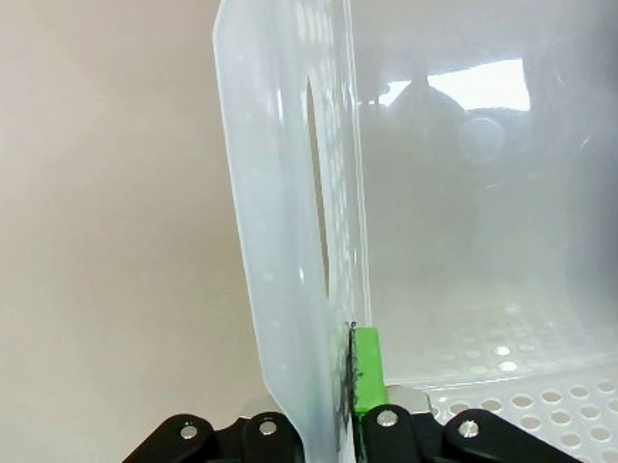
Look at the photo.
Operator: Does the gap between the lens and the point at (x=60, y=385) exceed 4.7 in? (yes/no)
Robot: Yes.
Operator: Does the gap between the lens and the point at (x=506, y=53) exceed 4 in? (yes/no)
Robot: Yes.
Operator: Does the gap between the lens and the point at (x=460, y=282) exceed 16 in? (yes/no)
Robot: No.
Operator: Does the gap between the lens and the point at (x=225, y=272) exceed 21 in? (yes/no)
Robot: No.
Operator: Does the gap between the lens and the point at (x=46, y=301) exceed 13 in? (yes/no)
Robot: No.
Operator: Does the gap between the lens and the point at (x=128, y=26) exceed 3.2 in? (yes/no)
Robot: Yes.
